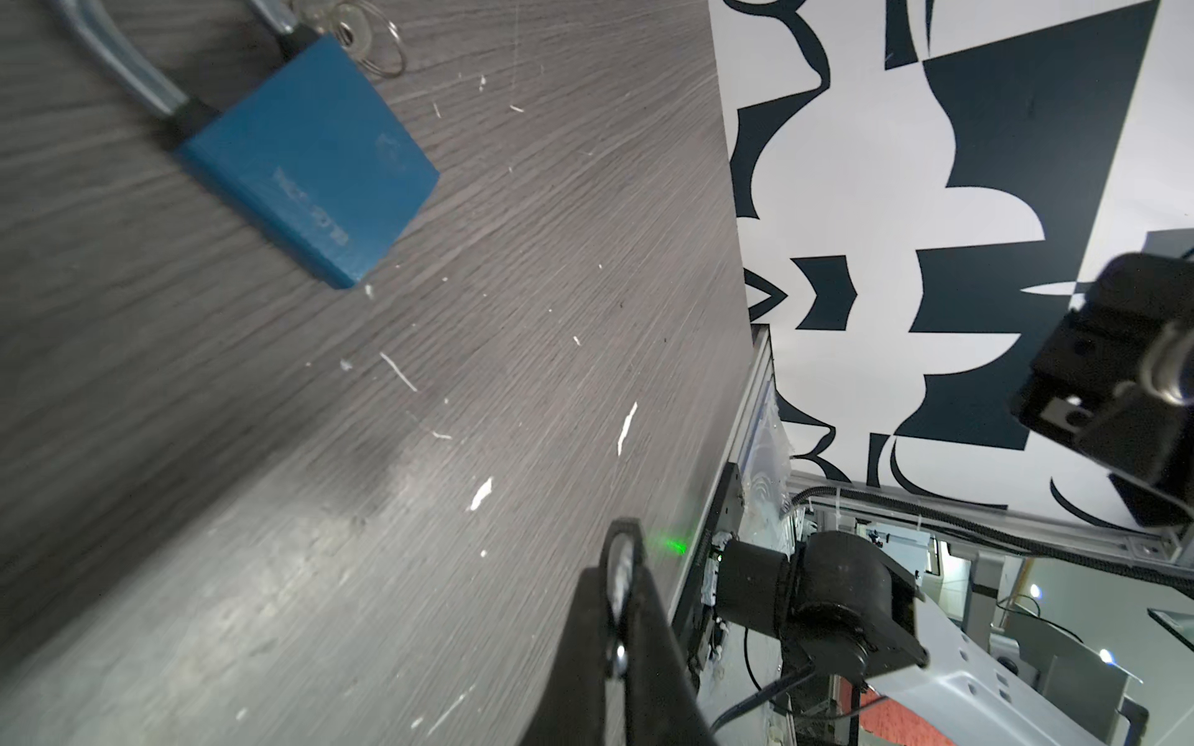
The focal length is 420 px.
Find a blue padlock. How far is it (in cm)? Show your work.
Location: (308, 156)
Edges: (181, 161), (332, 37)
Span in the image = √((332 − 181)² + (161 − 37)²) = 195 px
Physical span ≈ 4.3 cm
Distance = focal length × physical span ÷ span in the image = 420 × 4.3 ÷ 195 = 9.3 cm
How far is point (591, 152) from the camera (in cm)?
21.6
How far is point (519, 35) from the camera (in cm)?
17.0
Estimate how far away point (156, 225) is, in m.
0.09
